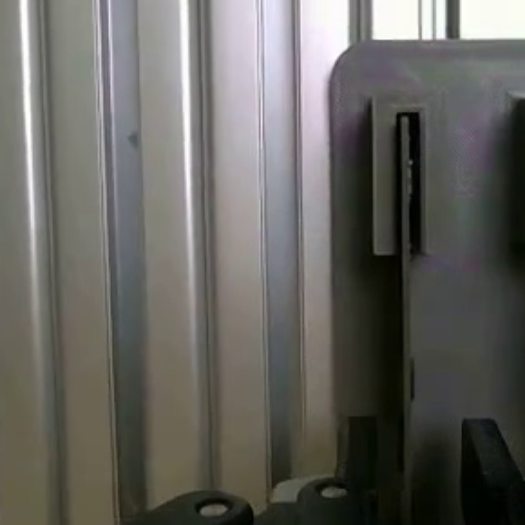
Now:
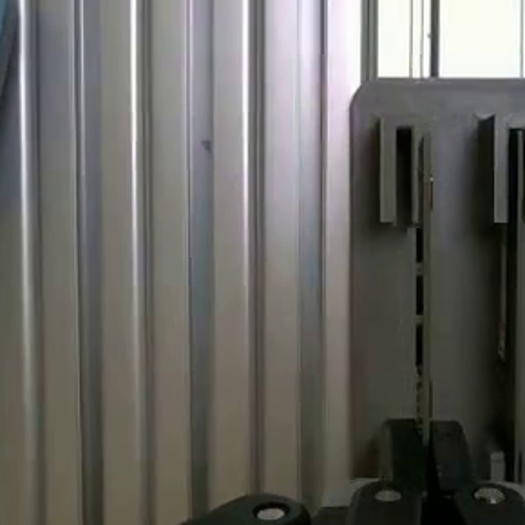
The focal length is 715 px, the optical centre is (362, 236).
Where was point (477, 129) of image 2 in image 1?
[512, 114]
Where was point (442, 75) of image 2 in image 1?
[464, 35]
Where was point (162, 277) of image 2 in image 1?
[73, 325]
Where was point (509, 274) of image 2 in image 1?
out of view
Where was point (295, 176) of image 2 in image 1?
[257, 182]
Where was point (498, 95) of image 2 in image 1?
out of view
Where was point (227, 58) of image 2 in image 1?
[157, 15]
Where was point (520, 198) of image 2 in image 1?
out of view
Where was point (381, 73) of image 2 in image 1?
[376, 33]
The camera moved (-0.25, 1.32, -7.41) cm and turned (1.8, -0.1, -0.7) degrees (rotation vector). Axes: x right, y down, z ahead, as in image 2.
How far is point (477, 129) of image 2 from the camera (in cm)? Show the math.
In image 1: (512, 114)
Lens distortion: small
Corrected for the turn = (512, 114) rotated by (-1.8, 0.1, 0.7) degrees = (514, 139)
Shift in x = 514 - 477 = 37 px
Pixels from centre = 514 - 362 = 152 px
Depth = (focal length × move right - pixels from centre × move ahead) / shift = (715 × (-0.25) - 152 × (-7.41)) / 37 = (-178.75 - (-1126.32)) / 37 = 947.57 / 37 = 25.6 cm
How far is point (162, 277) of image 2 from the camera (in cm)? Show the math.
In image 1: (73, 325)
Lens distortion: small
Corrected for the turn = (73, 325) rotated by (-1.8, 0.1, 0.7) degrees = (72, 344)
Shift in x = 72 - 162 = -90 px
Pixels from centre = 72 - 362 = -290 px
Depth = (focal length × move right - pixels from centre × move ahead) / shift = (715 × (-0.25) - (-290) × (-7.41)) / (-90) = (-178.75 - 2148.9) / (-90) = -2327.65 / (-90) = 25.9 cm
